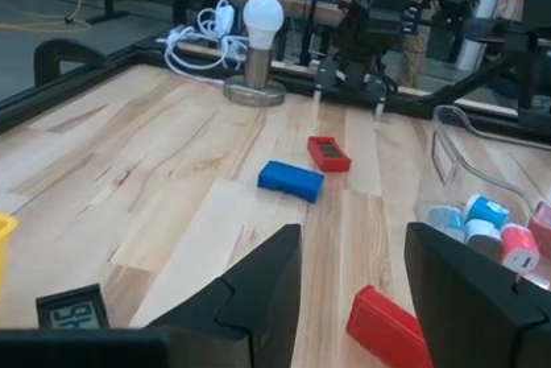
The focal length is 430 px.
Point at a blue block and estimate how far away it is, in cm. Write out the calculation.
Location: (286, 178)
Edge pixels: (261, 171), (319, 189)
Size in pixels = sqrt((319 - 261)**2 + (189 - 171)**2) = 61 px
True size ~ 6.3 cm
Distance from the camera = focal length * true size / size in pixels = 430 * 6.3 / 61 = 44.4 cm
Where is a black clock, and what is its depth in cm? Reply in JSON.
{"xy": [73, 309], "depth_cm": 25.3}
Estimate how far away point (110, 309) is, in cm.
27.3
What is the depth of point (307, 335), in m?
0.284
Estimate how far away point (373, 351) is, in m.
0.280
